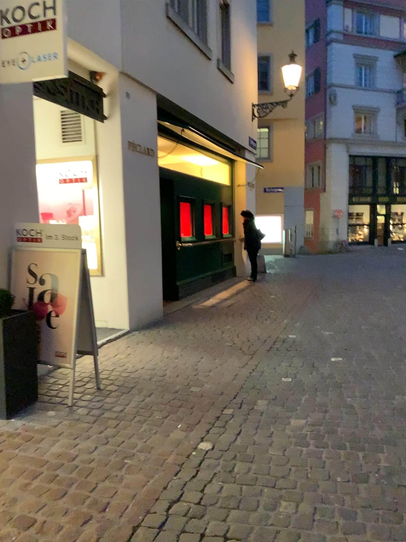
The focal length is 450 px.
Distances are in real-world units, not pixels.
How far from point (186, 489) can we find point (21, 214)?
2.53 meters

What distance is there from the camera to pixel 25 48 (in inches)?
125

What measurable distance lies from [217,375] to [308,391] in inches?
33.3

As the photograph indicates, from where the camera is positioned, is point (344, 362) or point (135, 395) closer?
point (135, 395)

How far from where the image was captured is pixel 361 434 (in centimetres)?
266

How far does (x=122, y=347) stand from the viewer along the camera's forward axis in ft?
15.3

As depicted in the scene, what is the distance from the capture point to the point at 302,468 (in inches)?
92.7

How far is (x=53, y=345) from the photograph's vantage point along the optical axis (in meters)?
3.44

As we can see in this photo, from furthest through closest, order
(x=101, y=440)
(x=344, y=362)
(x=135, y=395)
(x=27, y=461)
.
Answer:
(x=344, y=362) > (x=135, y=395) > (x=101, y=440) > (x=27, y=461)

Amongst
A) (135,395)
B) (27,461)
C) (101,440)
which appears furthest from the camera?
(135,395)

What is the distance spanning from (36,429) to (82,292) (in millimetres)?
1070

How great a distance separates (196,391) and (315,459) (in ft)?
4.20

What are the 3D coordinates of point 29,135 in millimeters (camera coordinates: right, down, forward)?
(-1415, -1061, 3672)

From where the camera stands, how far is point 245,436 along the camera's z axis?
276 centimetres

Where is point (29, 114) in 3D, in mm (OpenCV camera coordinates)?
(-1407, -1228, 3652)

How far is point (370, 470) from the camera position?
2281 mm

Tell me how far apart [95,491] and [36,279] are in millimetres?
1748

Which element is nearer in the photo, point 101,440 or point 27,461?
point 27,461

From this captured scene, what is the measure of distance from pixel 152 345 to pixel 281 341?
1386 mm

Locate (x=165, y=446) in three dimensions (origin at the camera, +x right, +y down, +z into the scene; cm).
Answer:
(-22, 109, 268)

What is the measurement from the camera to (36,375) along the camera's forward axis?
351cm

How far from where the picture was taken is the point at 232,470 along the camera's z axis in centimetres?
240
